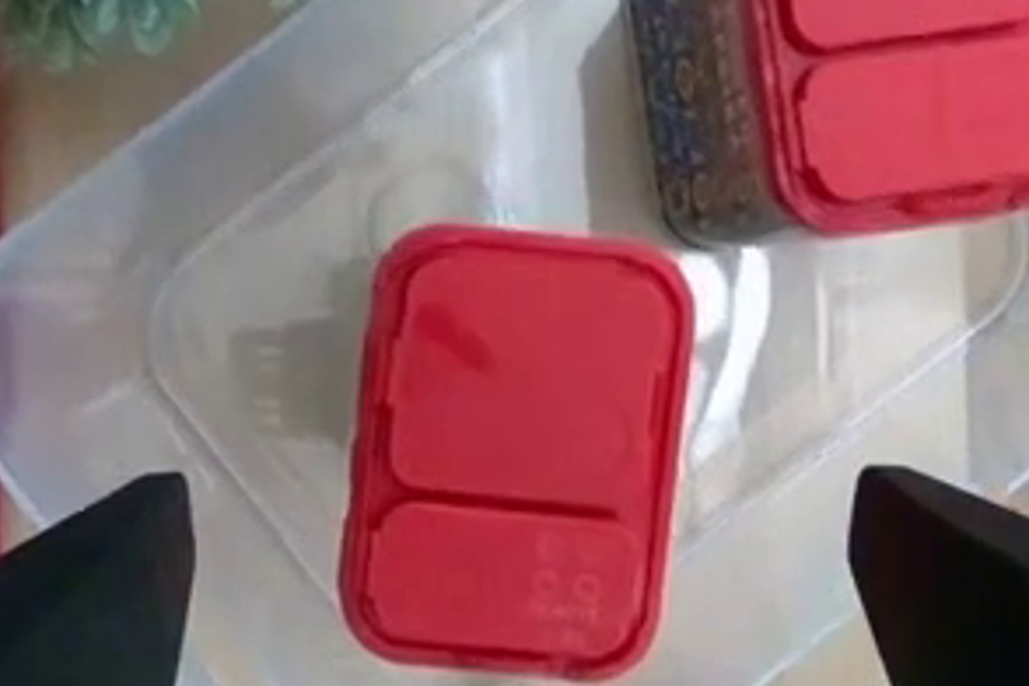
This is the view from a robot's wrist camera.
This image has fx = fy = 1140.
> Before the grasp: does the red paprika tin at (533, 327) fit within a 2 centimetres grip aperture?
No.
